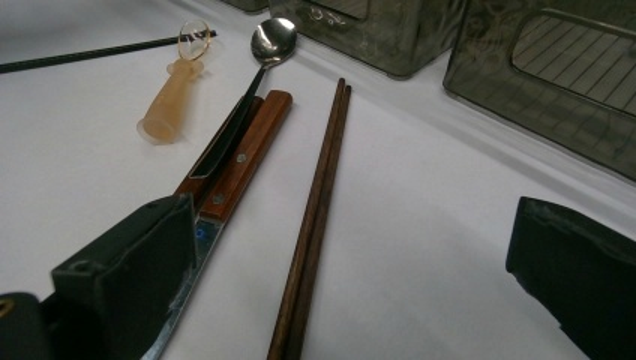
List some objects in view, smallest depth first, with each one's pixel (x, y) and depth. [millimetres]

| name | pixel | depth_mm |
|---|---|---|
| brown wooden chopstick | [287, 339] | 121 |
| knife with wooden handle | [221, 195] | 159 |
| transparent gray plastic bin | [561, 71] | 191 |
| beige rubber dropper | [162, 122] | 191 |
| transparent gray plastic bin | [398, 38] | 207 |
| metal spoon | [273, 41] | 249 |

